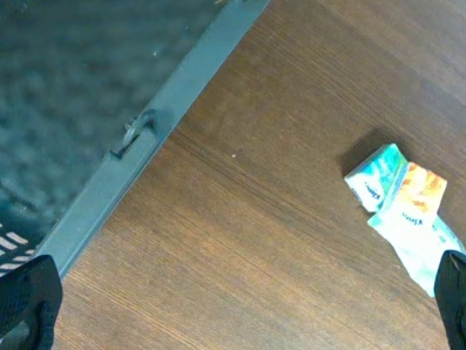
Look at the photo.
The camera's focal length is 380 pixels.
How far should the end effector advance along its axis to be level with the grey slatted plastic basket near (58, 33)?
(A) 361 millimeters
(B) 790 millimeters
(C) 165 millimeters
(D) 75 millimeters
(A) 361 millimeters
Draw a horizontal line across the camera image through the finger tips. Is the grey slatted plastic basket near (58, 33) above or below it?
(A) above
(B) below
(A) above
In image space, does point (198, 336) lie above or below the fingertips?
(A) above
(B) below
(B) below
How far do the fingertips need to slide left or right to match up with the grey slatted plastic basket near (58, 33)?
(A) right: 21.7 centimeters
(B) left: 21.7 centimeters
(B) left: 21.7 centimeters
